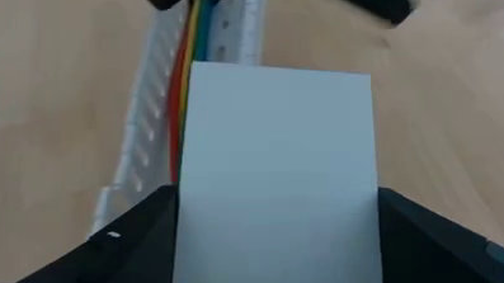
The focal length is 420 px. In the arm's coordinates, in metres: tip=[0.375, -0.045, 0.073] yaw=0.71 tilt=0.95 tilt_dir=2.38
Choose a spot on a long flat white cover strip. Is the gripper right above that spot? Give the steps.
Long flat white cover strip: at (274, 161)
Where the gripper would land: (271, 207)
Offset right in the image ≈ 0.001 m
Offset up in the image ≈ 0.009 m
Image right, in the arm's axes = (cos(yaw), sin(yaw)) = (cos(0.71), sin(0.71)) = (0.758, 0.652)
Image up, in the arm's axes = (-sin(yaw), cos(yaw)) = (-0.652, 0.758)
Move = offset right · image right + offset up · image up = 0.001 · (0.758, 0.652) + 0.009 · (-0.652, 0.758) = (-0.005, 0.007) m
Goal = tip + move = (0.375, -0.045) + (-0.005, 0.007) = (0.370, -0.038) m
Distance to move = √((-0.005)² + 0.007²) = 0.009 m
Lined up (within 0.02 m)? 0.009 < 0.02, so yes
